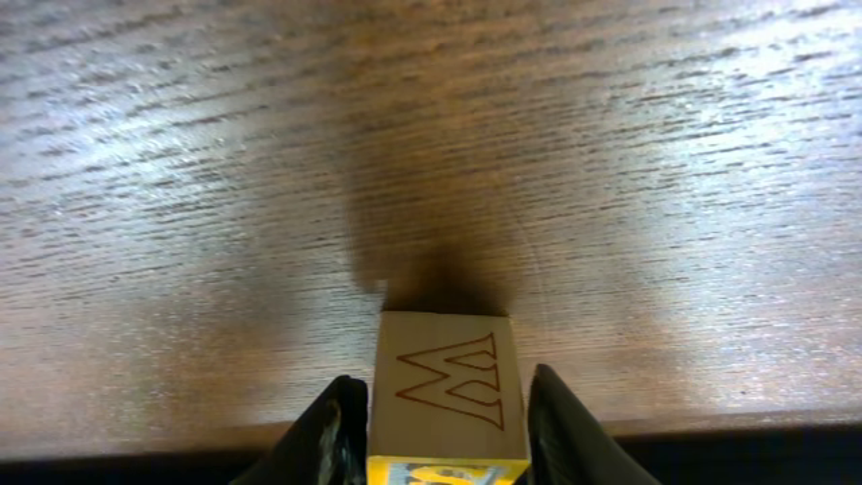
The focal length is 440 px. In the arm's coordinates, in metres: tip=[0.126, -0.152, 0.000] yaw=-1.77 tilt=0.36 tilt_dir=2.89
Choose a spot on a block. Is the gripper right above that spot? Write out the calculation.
Block: pixel (447, 438)
Going straight down, the gripper lands at: (429, 336)
Offset right in the picture ≈ 0.004 m
Offset up in the picture ≈ 0.010 m, after correcting for the viewing angle (in raw pixels, the point is below the landing spot)
Picture right, in the arm's axes = (cos(yaw), sin(yaw)) = (cos(-1.77), sin(-1.77)) = (-0.198, -0.980)
Picture up, in the arm's axes = (-sin(yaw), cos(yaw)) = (0.980, -0.198)
Move = offset right × picture right + offset up × picture up = 0.004 × (-0.198, -0.980) + 0.010 × (0.980, -0.198) = (0.009, -0.006) m
New position = tip + move = (0.126, -0.152) + (0.009, -0.006) = (0.135, -0.158) m
Length of the move = √(0.009² + (-0.006)²) = 0.011 m
Lined up (within 0.02 m)? 0.011 < 0.02, so yes
